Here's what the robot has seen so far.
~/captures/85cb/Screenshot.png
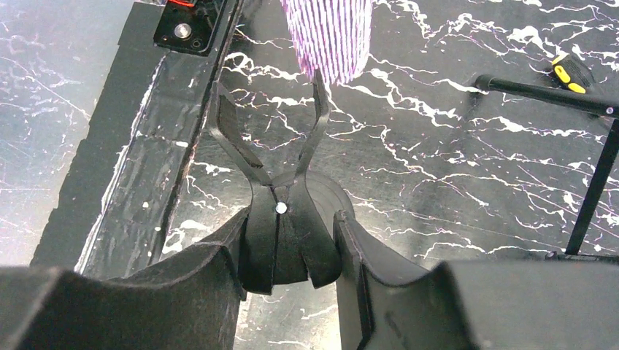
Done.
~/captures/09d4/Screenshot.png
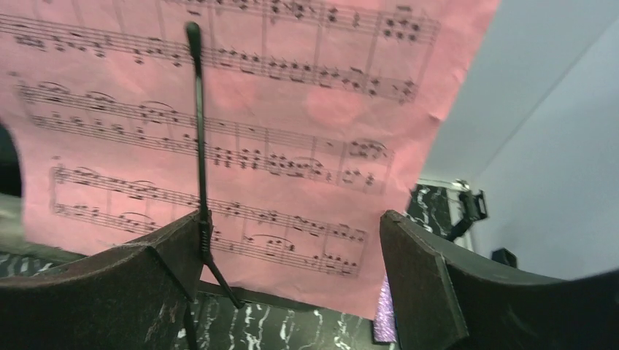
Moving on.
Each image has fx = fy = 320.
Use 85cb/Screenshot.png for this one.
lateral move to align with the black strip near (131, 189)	7.3 inches left
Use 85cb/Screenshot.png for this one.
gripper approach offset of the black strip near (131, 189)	5.2 inches
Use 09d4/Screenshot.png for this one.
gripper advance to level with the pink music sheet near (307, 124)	0.9 inches
